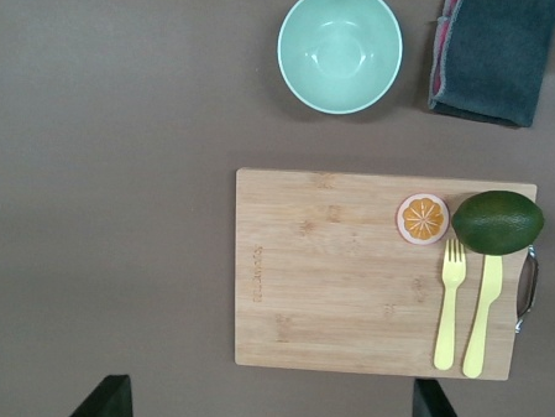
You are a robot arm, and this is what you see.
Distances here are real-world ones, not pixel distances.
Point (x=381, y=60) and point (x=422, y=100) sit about 6.9 centimeters from each other.
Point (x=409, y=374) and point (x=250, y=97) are 37.3 centimeters apart.
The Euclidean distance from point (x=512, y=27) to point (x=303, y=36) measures 21.2 centimeters.
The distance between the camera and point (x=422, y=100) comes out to 50.8 centimeters.
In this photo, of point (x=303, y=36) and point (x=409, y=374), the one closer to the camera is point (x=303, y=36).
